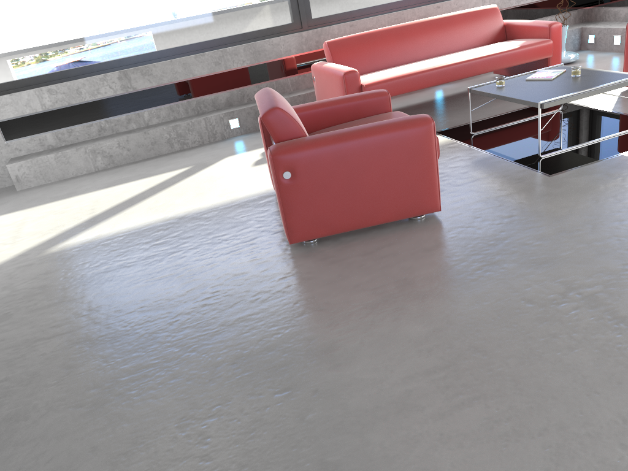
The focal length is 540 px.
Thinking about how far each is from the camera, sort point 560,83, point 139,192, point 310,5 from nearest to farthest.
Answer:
point 560,83 < point 139,192 < point 310,5

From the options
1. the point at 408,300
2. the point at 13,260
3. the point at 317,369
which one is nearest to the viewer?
the point at 317,369

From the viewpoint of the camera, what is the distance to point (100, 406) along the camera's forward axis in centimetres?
242

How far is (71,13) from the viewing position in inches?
233

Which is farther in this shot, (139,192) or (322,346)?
(139,192)

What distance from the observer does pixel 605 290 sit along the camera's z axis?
256 centimetres

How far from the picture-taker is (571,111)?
202 inches

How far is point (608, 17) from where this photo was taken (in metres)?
7.52

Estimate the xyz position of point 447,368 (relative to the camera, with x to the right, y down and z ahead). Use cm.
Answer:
(55, 55, 226)

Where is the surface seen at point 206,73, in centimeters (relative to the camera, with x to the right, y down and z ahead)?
(-127, -192, 646)

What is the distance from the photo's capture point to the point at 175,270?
3.53m

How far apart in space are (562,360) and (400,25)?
197 inches

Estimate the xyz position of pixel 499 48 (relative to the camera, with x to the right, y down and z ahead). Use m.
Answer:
(2.00, -2.02, 5.85)

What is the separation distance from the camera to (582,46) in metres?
7.61

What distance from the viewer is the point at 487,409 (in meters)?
2.02

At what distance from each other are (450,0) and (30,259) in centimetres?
597

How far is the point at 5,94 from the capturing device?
5.94 meters

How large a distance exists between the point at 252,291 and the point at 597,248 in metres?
1.89

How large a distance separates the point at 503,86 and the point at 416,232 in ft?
6.78

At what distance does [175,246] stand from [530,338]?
8.12ft

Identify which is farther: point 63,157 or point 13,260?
point 63,157

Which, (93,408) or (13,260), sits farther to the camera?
(13,260)

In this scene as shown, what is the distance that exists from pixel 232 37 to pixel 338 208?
395 cm
